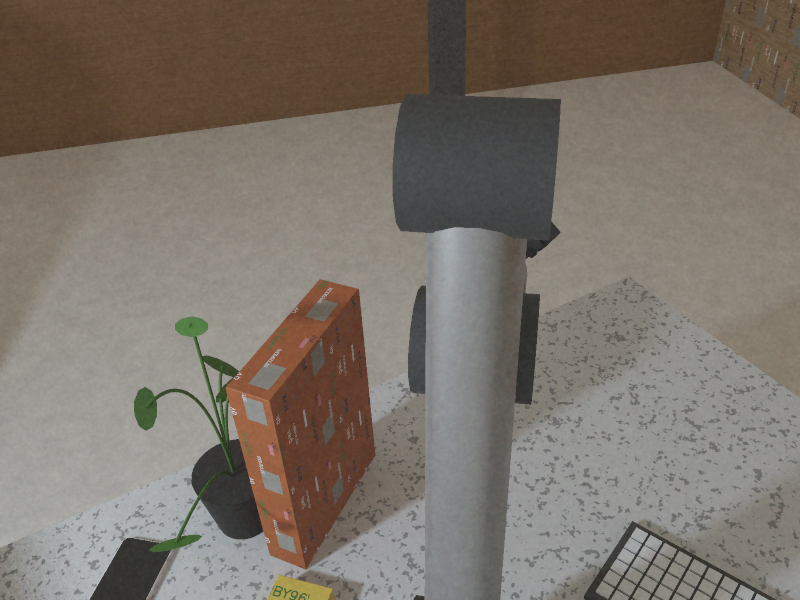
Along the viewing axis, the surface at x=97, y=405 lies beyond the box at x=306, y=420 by 1.35 m.
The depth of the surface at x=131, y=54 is 3.36 m.
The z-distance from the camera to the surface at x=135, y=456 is 2.06 m.
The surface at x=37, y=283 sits 2.71 m from the camera.
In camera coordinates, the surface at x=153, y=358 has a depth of 2.36 m.
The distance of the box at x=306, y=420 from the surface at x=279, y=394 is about 0.09 m.
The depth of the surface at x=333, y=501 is 1.00 m.
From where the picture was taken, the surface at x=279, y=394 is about 0.79 m away.
